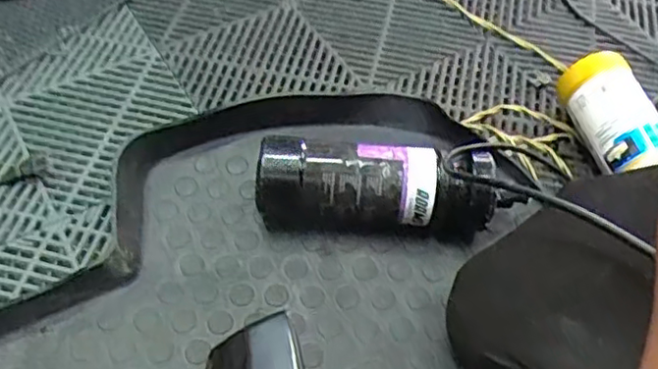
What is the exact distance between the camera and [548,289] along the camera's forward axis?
50.4 cm

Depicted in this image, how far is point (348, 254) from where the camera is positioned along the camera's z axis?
2.177 ft

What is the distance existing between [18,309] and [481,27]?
2.123 feet

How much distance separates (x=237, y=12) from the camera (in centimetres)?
86.9

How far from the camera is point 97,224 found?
682mm

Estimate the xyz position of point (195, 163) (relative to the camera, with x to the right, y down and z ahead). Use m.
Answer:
(-0.144, -0.023, 0.707)

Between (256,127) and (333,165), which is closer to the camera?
(333,165)

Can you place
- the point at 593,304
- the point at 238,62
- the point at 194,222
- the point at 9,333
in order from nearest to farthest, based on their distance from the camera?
the point at 593,304 → the point at 9,333 → the point at 194,222 → the point at 238,62

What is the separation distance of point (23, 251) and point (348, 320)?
0.33 meters

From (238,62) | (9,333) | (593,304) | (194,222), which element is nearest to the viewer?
(593,304)

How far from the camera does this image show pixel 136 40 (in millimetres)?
853

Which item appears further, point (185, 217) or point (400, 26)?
point (400, 26)

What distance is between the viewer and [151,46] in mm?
848

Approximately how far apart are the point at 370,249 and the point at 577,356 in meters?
0.24

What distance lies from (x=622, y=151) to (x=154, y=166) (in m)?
0.49

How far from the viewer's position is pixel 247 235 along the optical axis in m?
0.67

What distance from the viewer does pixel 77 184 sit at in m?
0.71

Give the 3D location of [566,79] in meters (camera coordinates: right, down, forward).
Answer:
(0.265, -0.118, 0.732)

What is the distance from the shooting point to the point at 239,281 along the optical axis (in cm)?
64.9

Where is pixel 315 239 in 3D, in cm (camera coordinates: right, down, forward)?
(-1.3, 5.6, 66.7)

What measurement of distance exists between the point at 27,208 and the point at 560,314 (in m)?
0.54

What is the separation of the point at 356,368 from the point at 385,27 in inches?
17.89
